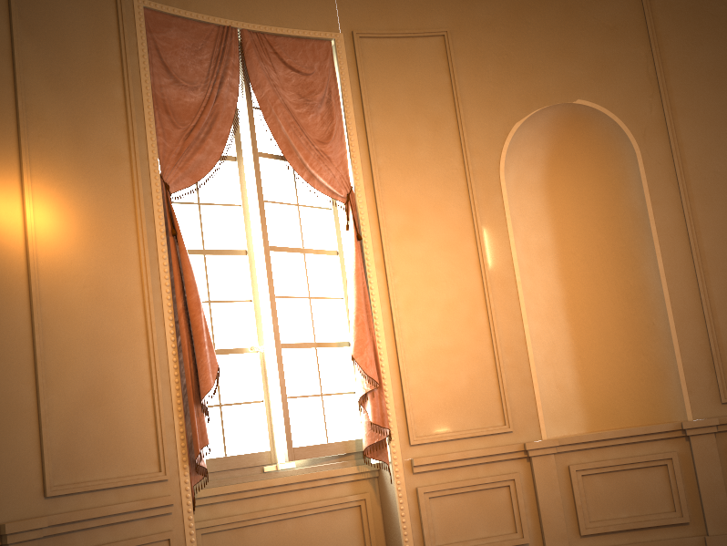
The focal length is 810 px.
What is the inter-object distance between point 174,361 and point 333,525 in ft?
4.87

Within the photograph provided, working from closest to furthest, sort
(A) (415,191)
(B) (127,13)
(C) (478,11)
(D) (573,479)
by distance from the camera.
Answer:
(B) (127,13)
(D) (573,479)
(A) (415,191)
(C) (478,11)

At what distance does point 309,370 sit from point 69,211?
1.73 m

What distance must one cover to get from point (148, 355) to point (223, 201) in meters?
1.23

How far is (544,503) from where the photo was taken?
199 inches

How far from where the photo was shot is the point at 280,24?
5.42 meters

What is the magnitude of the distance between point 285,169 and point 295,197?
0.64ft

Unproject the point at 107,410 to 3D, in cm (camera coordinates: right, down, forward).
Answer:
(-130, 70, 407)

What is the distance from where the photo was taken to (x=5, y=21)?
164 inches

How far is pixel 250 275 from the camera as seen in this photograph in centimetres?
507

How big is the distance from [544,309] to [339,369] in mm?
1581

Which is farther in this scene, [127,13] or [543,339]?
[543,339]

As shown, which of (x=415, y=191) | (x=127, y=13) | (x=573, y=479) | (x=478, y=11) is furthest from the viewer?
(x=478, y=11)

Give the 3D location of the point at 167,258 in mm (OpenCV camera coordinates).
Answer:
(-1103, -80, 4552)

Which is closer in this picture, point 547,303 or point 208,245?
point 208,245

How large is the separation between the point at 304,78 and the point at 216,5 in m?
0.71

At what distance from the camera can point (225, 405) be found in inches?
188

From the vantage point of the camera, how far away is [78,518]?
12.3 feet

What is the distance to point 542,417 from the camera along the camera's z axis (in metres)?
5.22

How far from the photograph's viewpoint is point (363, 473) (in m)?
5.13

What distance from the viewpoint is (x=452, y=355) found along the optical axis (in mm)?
5249

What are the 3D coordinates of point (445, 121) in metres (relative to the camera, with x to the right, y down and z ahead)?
(0.57, -1.03, 5.62)

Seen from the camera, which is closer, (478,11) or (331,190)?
(331,190)
